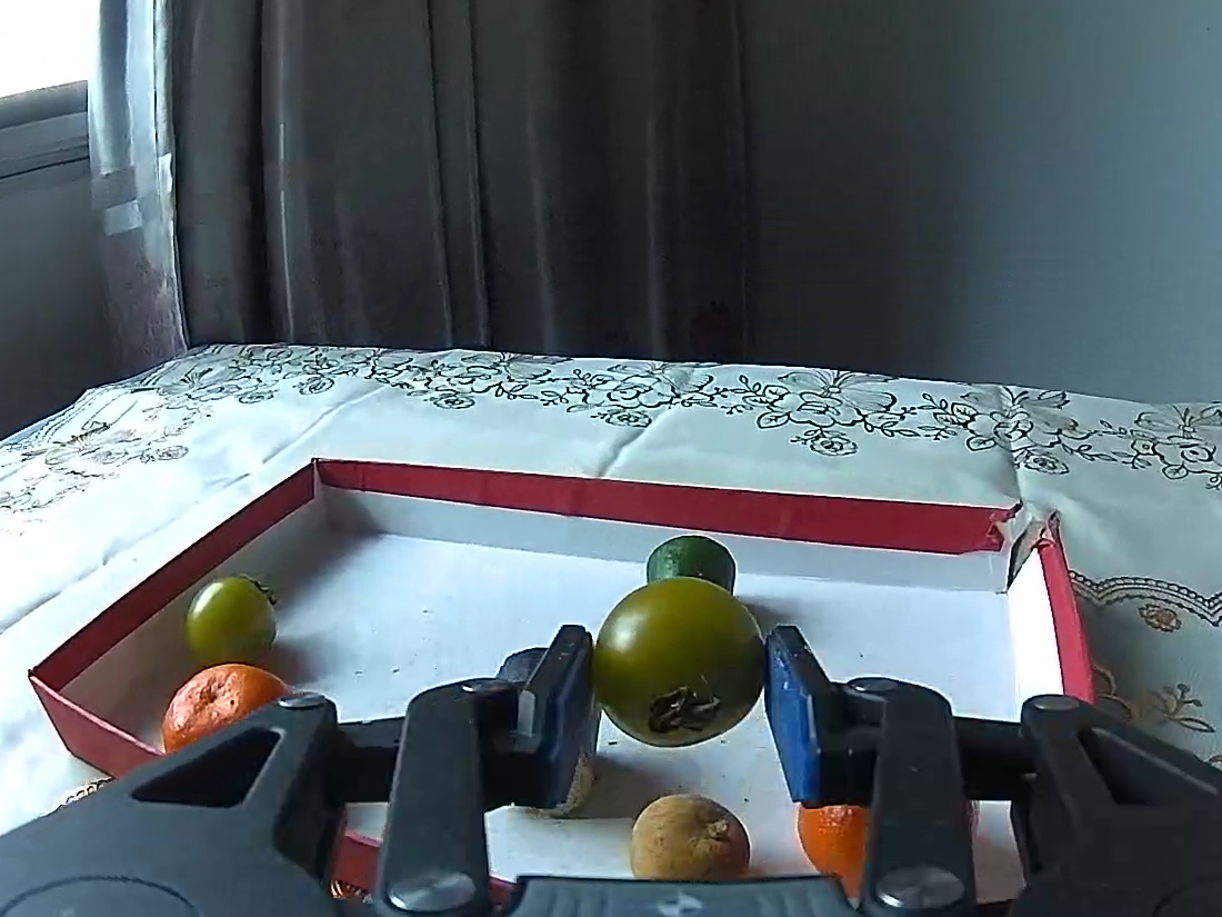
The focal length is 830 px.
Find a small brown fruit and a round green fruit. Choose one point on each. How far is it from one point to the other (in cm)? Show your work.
Small brown fruit: at (688, 837), depth ≈ 17.8 cm
Round green fruit: at (682, 651), depth ≈ 12.1 cm
Offset across the image ≈ 6.0 cm
Depth offset = 17.8 - 12.1 = 5.7 cm
Total distance = √(offset across the image² + depth offset²) = √(6.0² + 5.7²) = 8.3 cm
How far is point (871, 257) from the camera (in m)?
1.14
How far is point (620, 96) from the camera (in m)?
1.09
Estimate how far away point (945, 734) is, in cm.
8.1
